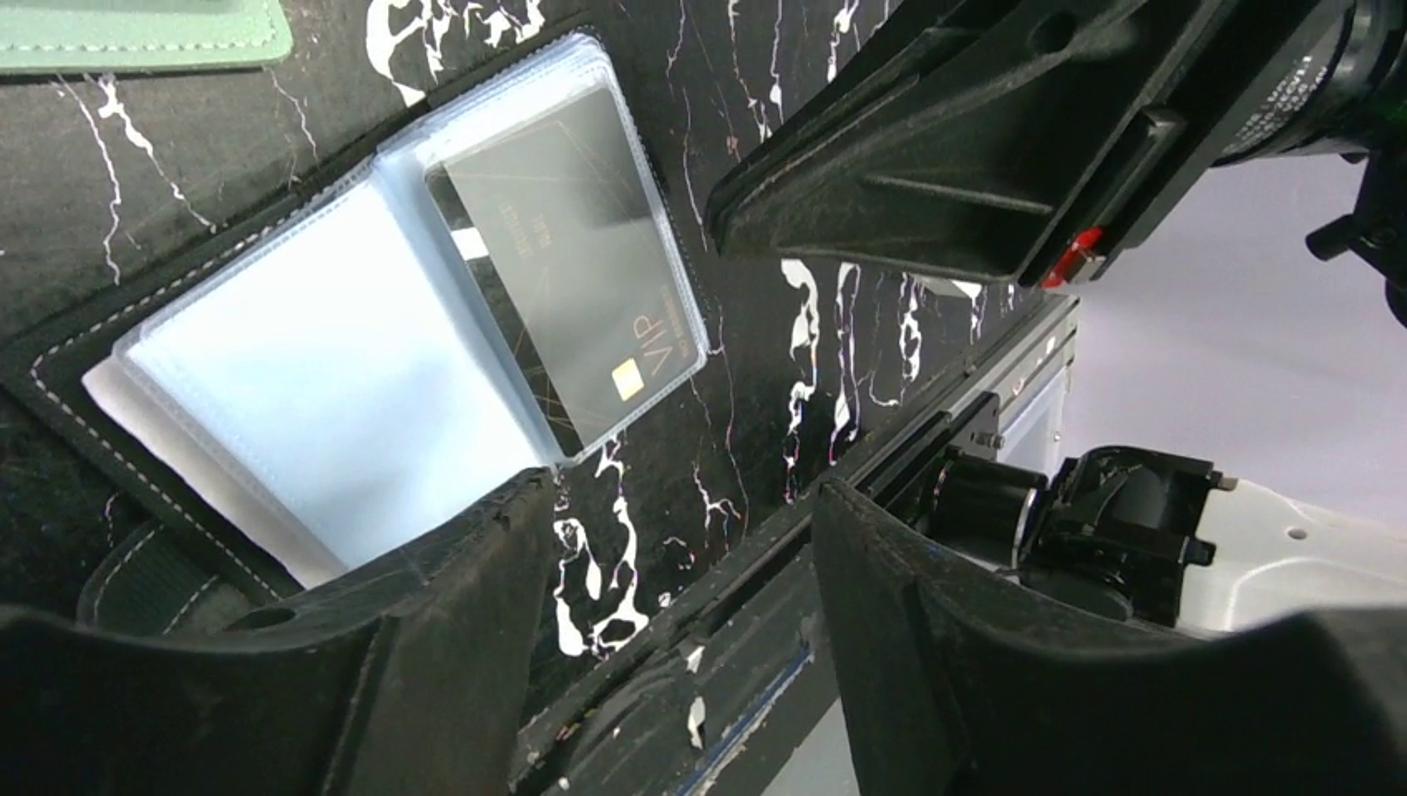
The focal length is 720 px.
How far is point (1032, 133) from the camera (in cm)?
17.0
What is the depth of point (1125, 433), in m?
0.655
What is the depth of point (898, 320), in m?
0.386
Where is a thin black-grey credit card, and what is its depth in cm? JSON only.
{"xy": [540, 194], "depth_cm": 17.4}
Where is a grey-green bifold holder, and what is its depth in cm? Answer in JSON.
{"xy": [60, 33], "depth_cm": 11.5}
